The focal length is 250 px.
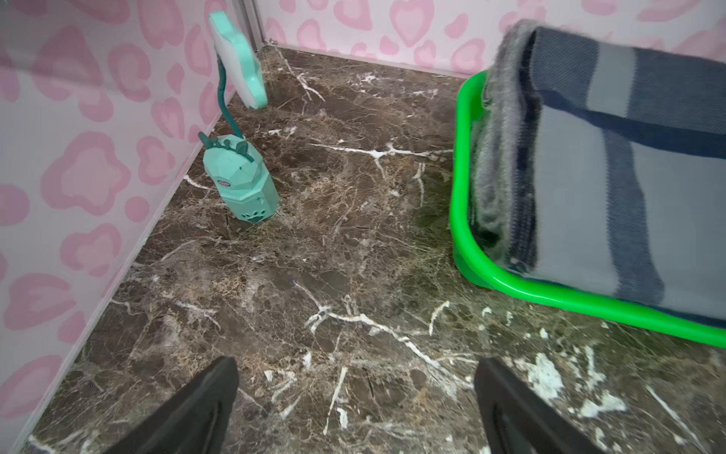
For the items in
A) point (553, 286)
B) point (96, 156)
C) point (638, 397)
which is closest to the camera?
point (553, 286)

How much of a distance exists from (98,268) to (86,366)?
11.4 centimetres

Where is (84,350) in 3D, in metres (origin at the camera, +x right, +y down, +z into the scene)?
(-0.281, 0.121, 0.262)

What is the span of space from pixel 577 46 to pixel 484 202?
0.149 meters

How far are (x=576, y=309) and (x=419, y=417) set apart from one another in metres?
0.163

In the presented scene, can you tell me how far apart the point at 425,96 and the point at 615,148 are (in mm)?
286

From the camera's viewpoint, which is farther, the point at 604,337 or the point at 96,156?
the point at 96,156

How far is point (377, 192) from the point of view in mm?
350

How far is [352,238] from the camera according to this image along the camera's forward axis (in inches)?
12.56

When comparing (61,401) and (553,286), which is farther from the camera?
(61,401)

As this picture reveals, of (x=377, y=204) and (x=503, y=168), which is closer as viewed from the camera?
(x=503, y=168)

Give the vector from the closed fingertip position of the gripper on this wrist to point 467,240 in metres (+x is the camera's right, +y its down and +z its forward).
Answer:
(0.094, -0.039, 0.120)

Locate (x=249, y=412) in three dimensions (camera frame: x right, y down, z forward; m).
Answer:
(-0.101, 0.166, 0.241)

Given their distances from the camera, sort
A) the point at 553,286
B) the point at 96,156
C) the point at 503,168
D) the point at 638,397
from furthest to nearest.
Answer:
the point at 96,156
the point at 638,397
the point at 503,168
the point at 553,286

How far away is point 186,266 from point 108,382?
12.1 centimetres

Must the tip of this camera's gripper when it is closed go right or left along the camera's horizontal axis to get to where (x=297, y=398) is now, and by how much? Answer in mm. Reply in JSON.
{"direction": "left", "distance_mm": 56}

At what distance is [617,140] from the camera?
0.215 m

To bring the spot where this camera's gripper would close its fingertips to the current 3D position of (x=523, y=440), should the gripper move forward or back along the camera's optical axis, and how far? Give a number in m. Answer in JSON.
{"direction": "back", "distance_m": 0.018}

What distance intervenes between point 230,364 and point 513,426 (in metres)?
0.096

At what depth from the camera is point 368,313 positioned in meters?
0.281

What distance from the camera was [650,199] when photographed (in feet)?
0.661

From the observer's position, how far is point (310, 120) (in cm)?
40.9

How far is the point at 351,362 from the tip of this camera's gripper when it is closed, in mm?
183

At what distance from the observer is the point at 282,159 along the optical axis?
37.3 cm

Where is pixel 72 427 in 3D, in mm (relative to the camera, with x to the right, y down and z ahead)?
(-263, 175, 235)

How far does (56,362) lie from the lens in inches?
11.17

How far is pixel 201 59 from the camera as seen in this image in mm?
429
